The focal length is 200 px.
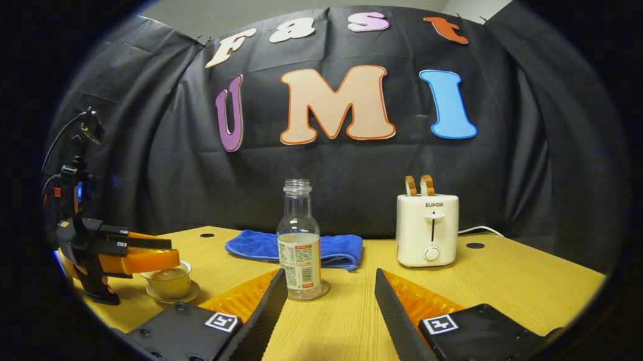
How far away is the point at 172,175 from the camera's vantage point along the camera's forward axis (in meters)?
0.784

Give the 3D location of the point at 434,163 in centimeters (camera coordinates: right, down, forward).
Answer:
(34.0, -6.2, 52.8)

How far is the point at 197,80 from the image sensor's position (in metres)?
0.852

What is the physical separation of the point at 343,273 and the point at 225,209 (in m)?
0.608

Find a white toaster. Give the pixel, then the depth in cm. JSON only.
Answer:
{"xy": [427, 229], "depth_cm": 32.6}

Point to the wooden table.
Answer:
(515, 276)

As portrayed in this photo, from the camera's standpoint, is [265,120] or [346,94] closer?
[346,94]

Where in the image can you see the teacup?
(170, 281)

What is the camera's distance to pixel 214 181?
2.523 ft

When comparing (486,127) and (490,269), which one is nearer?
(490,269)

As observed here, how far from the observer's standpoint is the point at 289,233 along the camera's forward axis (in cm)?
25.0

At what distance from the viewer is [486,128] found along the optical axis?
46.2 centimetres

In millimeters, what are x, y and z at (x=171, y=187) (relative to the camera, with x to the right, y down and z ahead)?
(-746, 30, 776)

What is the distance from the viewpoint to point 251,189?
2.351 feet

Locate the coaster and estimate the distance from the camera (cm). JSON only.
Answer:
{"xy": [320, 290], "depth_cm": 26.7}

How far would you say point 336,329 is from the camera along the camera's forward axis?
17.5 cm

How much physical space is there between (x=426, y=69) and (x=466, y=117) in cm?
24.0

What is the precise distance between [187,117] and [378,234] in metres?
1.108

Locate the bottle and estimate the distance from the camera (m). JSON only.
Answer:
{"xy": [299, 251], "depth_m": 0.242}

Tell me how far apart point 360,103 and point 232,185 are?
58.7 cm

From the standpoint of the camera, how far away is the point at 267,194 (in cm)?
69.6

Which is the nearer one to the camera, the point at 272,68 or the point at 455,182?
the point at 455,182
